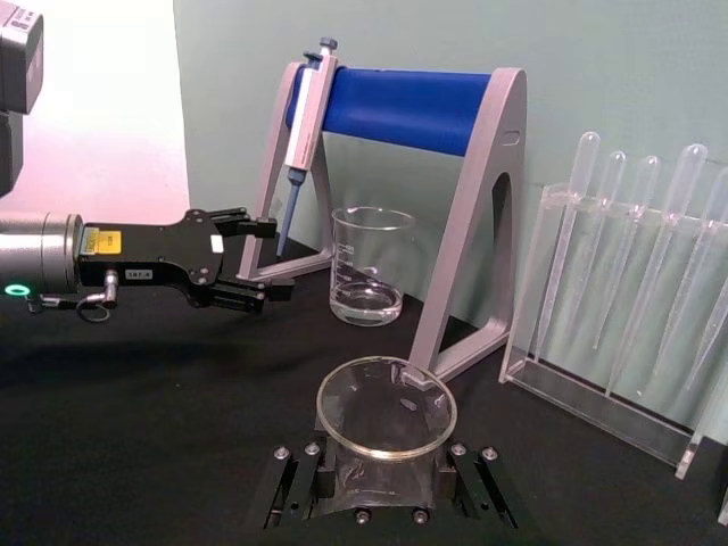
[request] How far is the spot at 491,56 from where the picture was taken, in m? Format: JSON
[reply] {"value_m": 0.443}
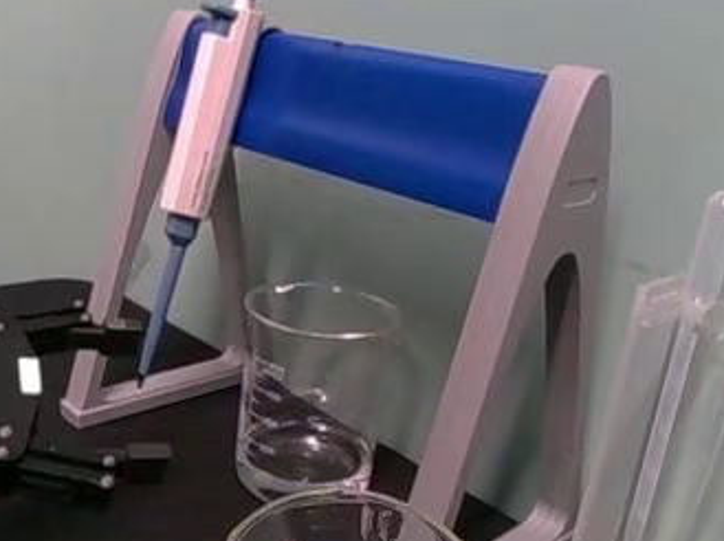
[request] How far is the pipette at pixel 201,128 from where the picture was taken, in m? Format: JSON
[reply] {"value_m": 0.488}
